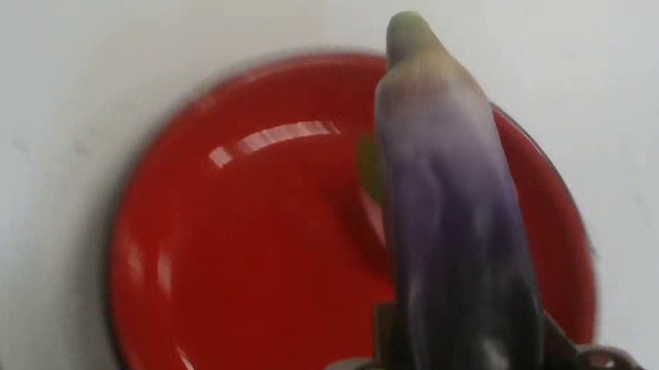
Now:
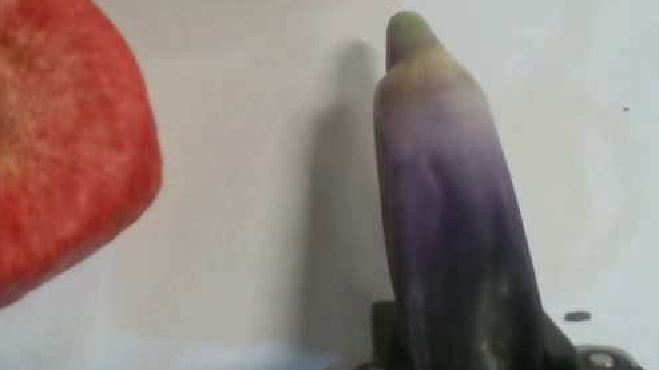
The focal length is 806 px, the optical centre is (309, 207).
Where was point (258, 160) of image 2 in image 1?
out of view
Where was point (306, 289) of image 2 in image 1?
out of view
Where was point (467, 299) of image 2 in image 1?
moved
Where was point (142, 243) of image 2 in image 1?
out of view
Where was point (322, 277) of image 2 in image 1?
out of view
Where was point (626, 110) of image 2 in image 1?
out of view
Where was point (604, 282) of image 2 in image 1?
out of view
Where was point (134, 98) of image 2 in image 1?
out of view
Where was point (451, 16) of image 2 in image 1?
out of view
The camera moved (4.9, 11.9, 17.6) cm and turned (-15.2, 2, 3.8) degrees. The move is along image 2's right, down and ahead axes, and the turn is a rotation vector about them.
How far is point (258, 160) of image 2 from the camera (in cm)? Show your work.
In image 1: out of view, so can't triangulate
Depth by eye ≈ 22.4 cm
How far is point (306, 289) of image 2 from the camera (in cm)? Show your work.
In image 1: out of view, so can't triangulate
Depth by eye ≈ 22.1 cm
